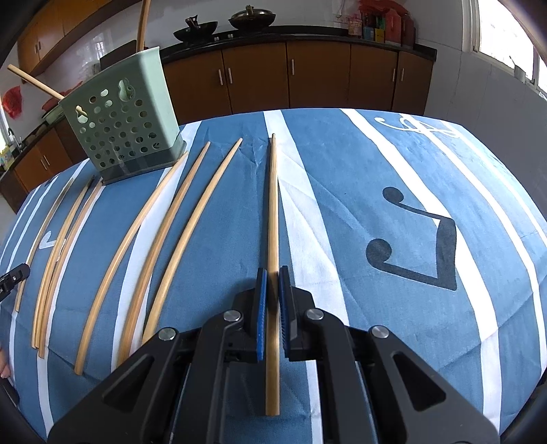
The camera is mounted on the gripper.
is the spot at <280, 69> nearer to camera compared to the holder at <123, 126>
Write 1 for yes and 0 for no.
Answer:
0
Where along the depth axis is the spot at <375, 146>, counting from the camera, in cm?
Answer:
Looking through the camera, the spot at <375, 146> is about 23.3 centimeters away.
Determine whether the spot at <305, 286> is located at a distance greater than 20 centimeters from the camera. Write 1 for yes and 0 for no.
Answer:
0
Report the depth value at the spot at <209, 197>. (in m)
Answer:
The distance between the lens and the spot at <209, 197> is 0.185 meters.
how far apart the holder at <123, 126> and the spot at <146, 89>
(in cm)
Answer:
As the crow flies, the holder at <123, 126> to the spot at <146, 89> is 5.4 centimeters.
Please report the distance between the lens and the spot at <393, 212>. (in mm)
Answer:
The camera is separated from the spot at <393, 212> by 161 millimeters.
